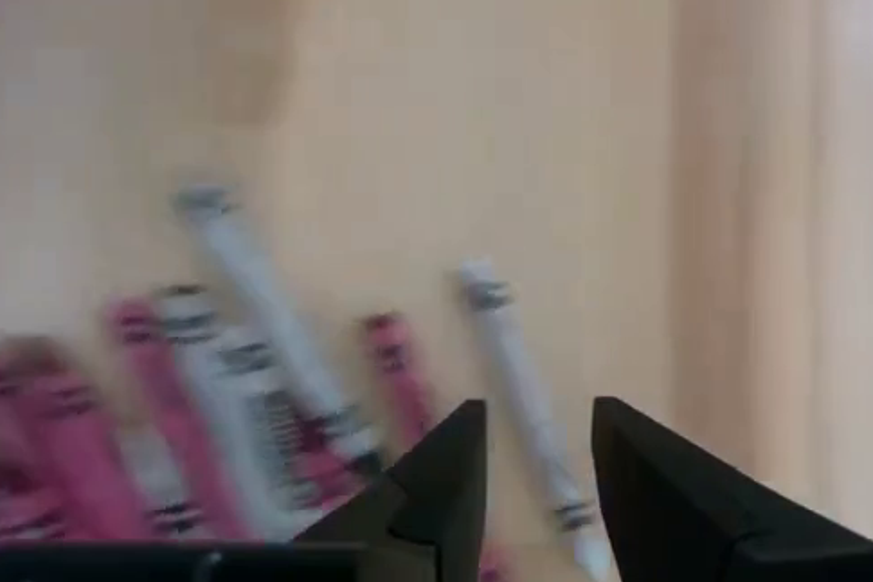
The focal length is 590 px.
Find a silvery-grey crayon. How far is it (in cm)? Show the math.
Position in the image: (488, 296)
Edges: (474, 262), (600, 580)
Size in the image = √((600 − 474)² + (580 − 262)²) = 342 px
Real size ≈ 9.2 cm
Distance from the camera = focal length × real size / size in the image = 590 × 9.2 / 342 = 15.9 cm
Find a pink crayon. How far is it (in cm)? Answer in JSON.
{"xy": [389, 332], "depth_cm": 14.7}
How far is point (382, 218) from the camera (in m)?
0.152
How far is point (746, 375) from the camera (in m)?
0.170
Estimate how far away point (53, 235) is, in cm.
13.5
